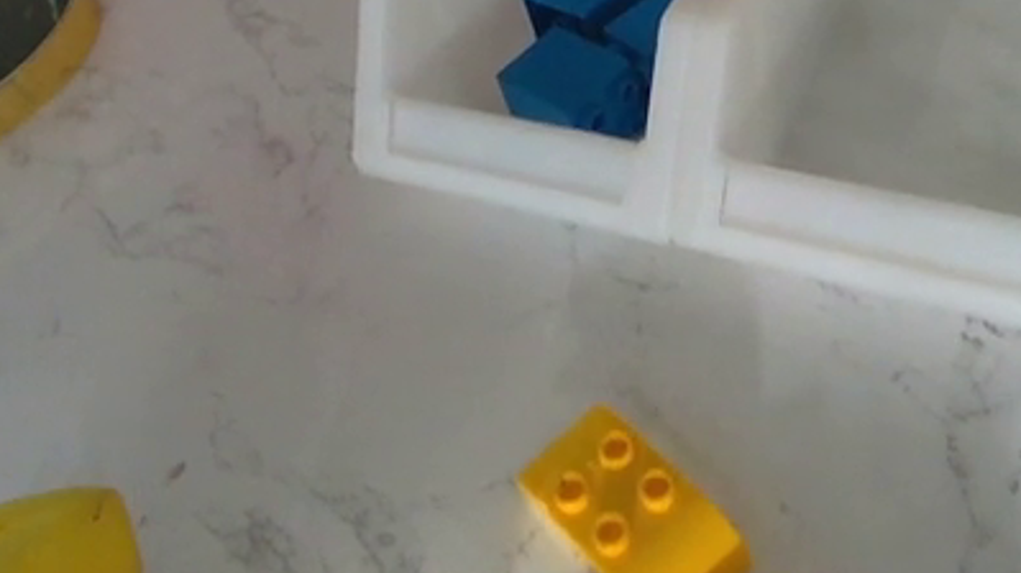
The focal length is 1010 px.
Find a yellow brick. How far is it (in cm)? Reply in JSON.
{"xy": [658, 541], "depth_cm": 25.2}
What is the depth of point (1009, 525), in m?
0.256
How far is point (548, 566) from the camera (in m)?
0.272
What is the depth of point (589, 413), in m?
0.284
